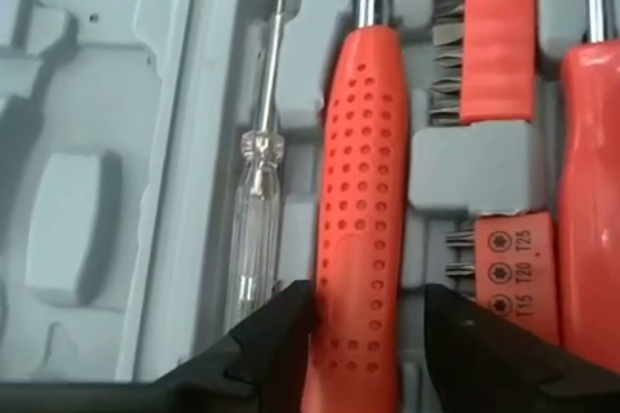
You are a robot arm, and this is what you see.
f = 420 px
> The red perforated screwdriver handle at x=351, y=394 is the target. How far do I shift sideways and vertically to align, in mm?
6 mm left and 12 mm down.
